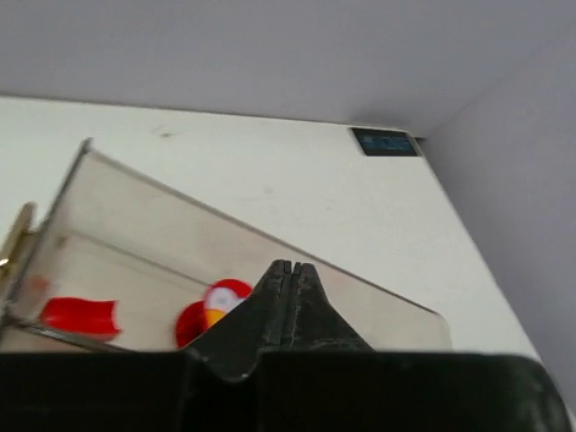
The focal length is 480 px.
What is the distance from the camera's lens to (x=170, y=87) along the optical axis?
318mm

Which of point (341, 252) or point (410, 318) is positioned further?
point (341, 252)

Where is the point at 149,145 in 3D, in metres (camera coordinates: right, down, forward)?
(-0.086, -0.044, 0.306)

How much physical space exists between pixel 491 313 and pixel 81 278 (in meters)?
0.369

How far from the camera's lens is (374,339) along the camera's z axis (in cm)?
28.9

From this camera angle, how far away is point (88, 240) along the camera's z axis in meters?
0.246

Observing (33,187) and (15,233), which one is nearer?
(15,233)

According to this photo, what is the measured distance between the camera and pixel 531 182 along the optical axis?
51.6 cm

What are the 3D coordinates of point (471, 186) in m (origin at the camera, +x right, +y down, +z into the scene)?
(0.220, -0.035, 0.564)

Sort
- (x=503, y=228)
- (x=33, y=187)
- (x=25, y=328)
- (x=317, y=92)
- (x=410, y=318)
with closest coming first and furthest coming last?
(x=25, y=328) < (x=33, y=187) < (x=410, y=318) < (x=317, y=92) < (x=503, y=228)

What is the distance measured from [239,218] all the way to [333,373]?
0.288 m

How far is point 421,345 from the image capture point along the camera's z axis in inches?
11.36

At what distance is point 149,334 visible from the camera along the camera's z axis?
0.241m

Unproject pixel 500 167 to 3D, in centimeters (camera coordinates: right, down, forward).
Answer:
(24.5, -5.6, 53.9)

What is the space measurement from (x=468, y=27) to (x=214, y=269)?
30.3 centimetres

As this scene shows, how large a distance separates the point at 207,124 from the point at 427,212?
0.243 meters

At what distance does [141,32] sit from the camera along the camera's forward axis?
266 mm

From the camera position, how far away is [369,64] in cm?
39.2

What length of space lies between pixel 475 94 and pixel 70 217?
1.525 feet

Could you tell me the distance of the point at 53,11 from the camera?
233mm

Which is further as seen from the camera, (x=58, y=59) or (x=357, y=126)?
(x=357, y=126)

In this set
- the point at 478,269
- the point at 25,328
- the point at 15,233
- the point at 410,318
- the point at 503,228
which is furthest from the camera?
the point at 503,228

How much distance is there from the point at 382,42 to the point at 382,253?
0.551ft
